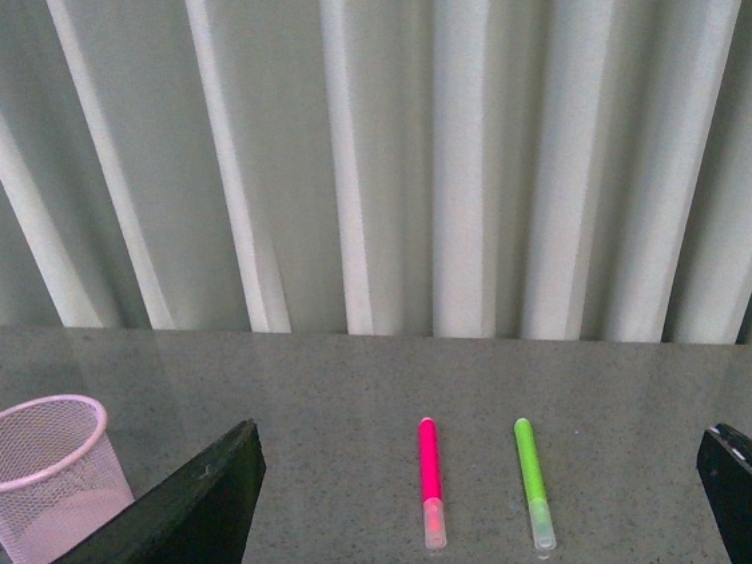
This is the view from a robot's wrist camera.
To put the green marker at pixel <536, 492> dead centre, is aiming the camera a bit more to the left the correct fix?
No
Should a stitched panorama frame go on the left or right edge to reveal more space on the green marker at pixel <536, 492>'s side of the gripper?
Right
